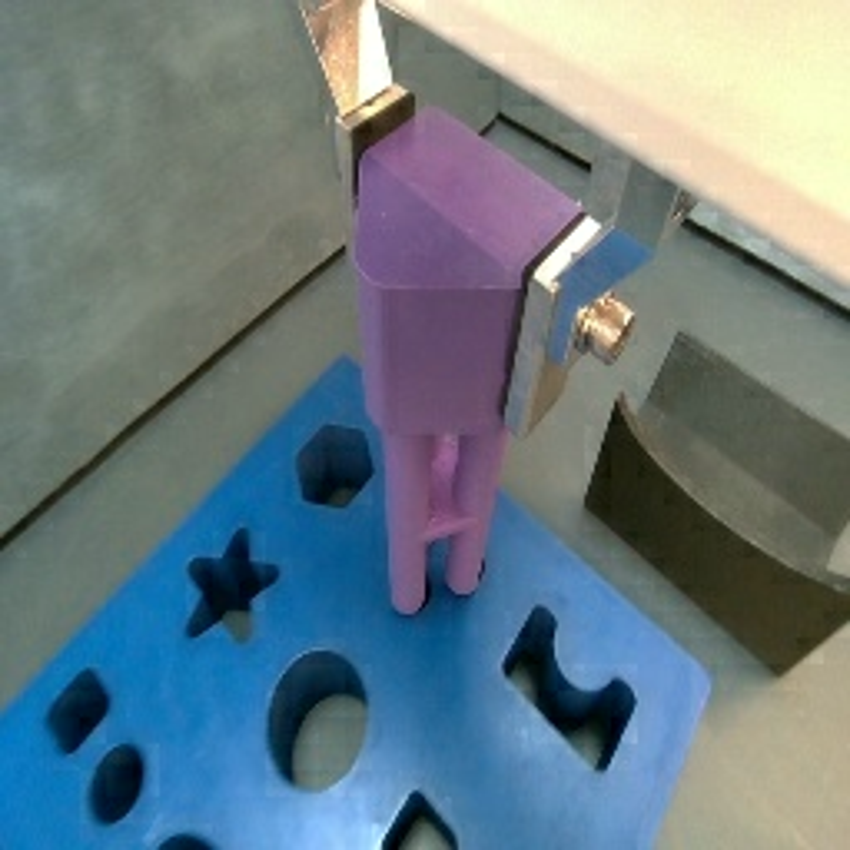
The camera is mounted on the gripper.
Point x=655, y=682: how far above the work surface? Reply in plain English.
It's 48 millimeters up.
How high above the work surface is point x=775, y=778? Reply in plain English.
Its height is 0 millimeters.
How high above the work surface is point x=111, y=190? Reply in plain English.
Its height is 86 millimeters.
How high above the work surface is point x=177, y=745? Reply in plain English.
Its height is 50 millimeters.
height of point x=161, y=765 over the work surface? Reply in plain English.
It's 50 millimeters up.
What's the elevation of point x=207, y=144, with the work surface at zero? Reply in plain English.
It's 79 millimeters up.
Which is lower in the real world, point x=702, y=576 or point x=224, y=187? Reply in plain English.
It's point x=702, y=576.
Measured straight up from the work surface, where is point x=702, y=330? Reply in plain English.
Its height is 0 millimeters.
